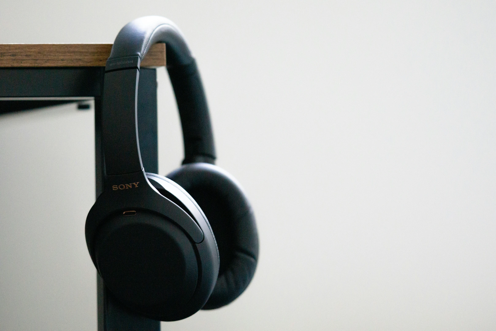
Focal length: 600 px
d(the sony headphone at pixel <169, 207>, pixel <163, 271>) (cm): 4.0
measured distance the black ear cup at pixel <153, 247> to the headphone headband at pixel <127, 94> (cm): 9.6
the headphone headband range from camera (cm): 36.9
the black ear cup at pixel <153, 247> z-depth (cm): 37.5
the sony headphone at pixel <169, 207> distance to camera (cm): 37.3
